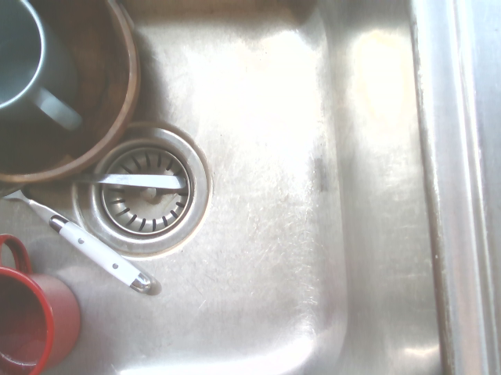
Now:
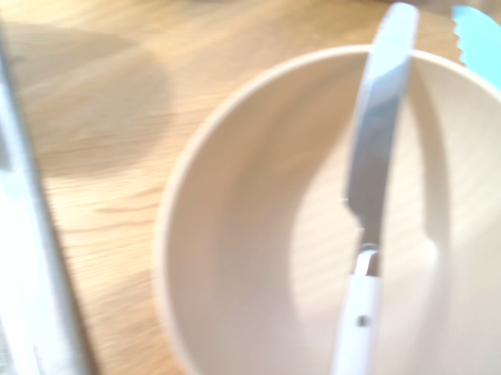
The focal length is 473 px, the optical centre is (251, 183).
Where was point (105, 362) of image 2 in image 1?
out of view
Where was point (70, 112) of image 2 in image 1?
out of view
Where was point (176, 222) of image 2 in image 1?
out of view
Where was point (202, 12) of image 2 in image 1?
out of view
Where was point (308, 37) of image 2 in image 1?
out of view
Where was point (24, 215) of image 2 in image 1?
out of view
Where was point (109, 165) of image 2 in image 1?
out of view
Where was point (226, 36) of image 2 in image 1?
out of view
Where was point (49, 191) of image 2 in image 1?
out of view
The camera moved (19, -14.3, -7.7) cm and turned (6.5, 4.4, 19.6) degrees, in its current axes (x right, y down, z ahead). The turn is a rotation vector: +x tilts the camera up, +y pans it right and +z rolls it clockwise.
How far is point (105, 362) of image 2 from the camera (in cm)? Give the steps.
In image 1: out of view, so can't triangulate
Depth by eye: about 26.7 cm
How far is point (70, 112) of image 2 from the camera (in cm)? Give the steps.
In image 1: out of view, so can't triangulate
Depth by eye: about 28.8 cm
